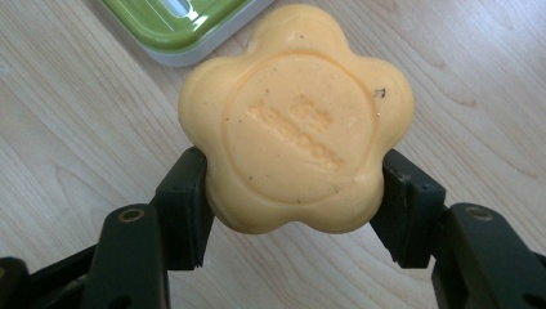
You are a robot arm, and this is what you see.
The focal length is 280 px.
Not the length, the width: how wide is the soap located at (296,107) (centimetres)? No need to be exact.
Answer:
6 centimetres
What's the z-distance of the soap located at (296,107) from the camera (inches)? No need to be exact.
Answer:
3 inches
